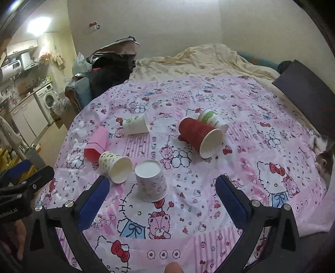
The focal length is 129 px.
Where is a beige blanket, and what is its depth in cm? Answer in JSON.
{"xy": [199, 61], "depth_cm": 117.3}
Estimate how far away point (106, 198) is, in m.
0.269
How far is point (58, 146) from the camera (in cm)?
142.9
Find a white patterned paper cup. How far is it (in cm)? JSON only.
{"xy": [152, 183], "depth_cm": 23.1}
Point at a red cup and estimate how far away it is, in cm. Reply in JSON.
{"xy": [199, 136], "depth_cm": 31.0}
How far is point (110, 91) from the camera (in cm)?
67.0
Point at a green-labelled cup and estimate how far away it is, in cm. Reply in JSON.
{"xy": [211, 118], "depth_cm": 35.9}
